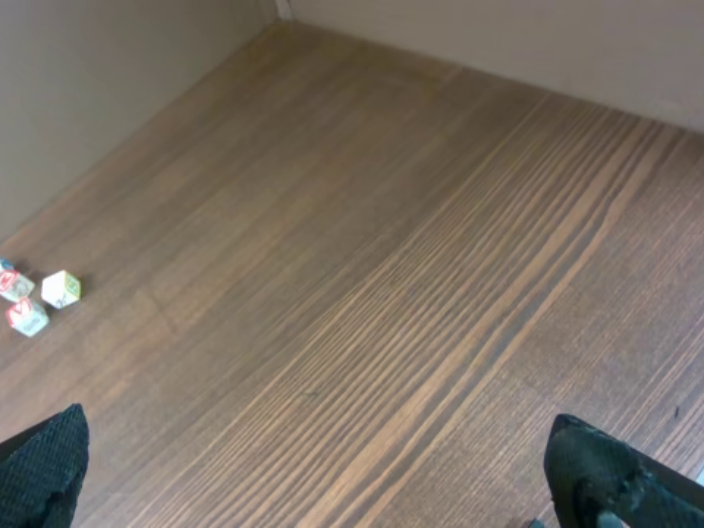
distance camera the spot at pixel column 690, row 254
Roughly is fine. about 42 centimeters
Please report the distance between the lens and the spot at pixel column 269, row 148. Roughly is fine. about 63 centimeters
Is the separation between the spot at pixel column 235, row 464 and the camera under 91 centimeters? yes
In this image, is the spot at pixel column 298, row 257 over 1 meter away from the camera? no
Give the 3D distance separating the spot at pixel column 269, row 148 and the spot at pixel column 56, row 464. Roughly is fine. about 58 centimeters
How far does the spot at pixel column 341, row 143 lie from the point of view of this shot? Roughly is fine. about 60 centimeters
